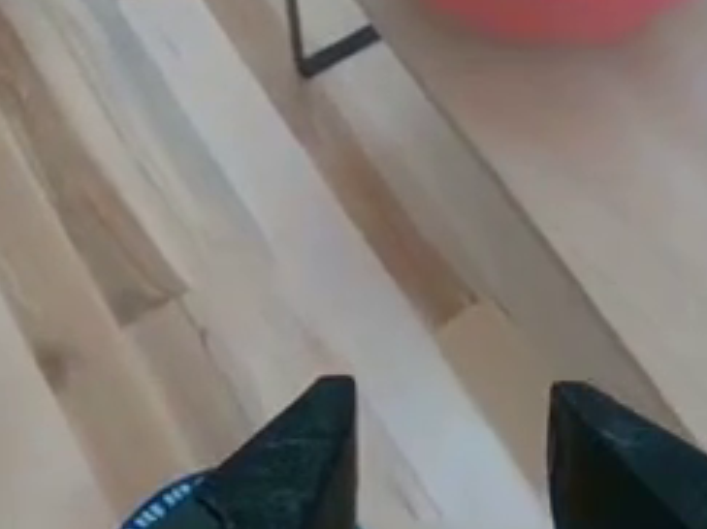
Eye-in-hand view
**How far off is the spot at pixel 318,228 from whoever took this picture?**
50.7 centimeters.

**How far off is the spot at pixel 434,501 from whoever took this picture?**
45.5 centimeters.

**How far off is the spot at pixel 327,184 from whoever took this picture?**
51.6 centimeters.

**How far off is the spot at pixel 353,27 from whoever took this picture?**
55.3 centimeters.

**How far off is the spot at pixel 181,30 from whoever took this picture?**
55.2 centimeters.

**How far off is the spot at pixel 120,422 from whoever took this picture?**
46.9 centimeters.

